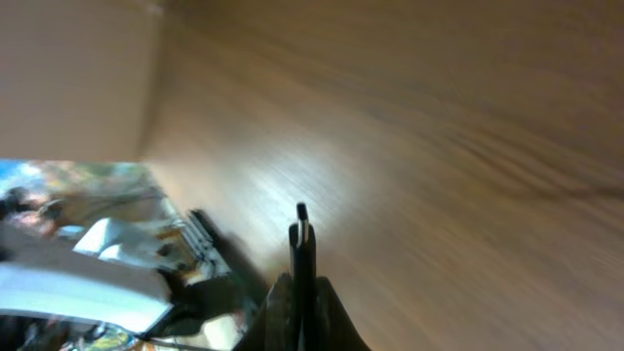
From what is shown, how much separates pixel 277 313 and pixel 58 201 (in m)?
2.486

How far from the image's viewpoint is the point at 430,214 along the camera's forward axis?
307mm

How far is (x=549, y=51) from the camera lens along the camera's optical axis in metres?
0.240

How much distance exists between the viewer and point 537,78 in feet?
0.805

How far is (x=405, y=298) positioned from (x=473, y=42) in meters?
0.255

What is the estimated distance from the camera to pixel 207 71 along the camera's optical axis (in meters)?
0.590

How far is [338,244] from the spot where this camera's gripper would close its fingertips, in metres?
0.298

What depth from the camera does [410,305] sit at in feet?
1.062

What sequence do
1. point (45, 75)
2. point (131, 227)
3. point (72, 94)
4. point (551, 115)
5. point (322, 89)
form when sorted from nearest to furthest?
point (551, 115), point (322, 89), point (45, 75), point (72, 94), point (131, 227)

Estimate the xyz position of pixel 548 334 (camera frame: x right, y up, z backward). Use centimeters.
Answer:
(18.7, -12.6, -24.5)

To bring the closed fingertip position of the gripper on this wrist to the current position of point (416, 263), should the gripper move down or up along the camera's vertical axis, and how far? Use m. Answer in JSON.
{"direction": "down", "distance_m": 0.055}

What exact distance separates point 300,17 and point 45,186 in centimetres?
227.5

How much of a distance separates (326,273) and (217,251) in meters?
0.262

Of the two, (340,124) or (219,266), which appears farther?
(219,266)

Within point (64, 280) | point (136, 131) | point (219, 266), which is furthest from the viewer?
point (136, 131)

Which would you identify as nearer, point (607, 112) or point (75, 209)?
point (607, 112)

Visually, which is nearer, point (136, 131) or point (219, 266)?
point (219, 266)

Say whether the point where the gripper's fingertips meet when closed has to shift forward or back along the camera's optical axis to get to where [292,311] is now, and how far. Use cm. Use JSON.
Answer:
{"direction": "back", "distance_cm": 2.4}

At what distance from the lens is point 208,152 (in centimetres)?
59.6

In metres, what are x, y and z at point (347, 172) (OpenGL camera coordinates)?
(0.045, 0.003, -0.375)

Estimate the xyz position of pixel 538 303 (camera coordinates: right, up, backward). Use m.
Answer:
(0.183, -0.103, -0.249)

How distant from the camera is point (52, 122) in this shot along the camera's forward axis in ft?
2.244

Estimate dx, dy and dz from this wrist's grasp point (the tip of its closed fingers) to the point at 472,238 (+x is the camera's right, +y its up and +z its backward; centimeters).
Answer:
(14.6, -2.3, -18.7)

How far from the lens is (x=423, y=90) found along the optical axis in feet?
1.012

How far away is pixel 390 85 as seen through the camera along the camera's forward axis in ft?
1.093

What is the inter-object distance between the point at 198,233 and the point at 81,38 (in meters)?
0.477

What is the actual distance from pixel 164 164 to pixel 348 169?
0.529 metres
